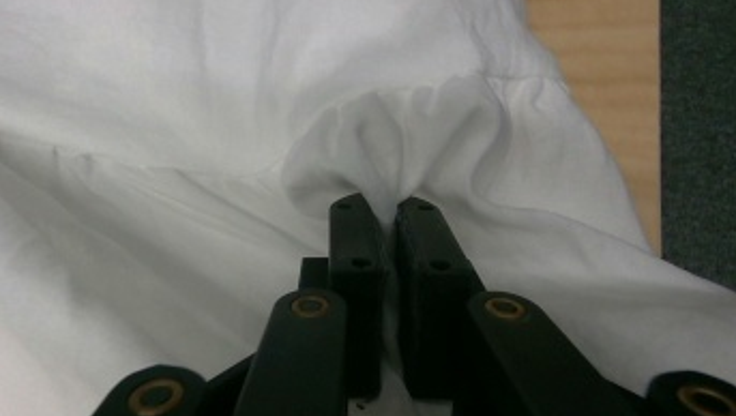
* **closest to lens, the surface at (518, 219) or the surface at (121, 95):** the surface at (518, 219)
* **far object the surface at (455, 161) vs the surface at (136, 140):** the surface at (136, 140)
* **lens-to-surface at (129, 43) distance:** 0.141 metres
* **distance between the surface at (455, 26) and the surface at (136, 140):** 0.099 metres
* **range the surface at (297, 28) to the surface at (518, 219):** 0.082 metres
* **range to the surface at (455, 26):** 0.129 metres
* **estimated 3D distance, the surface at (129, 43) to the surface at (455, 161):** 0.107 metres
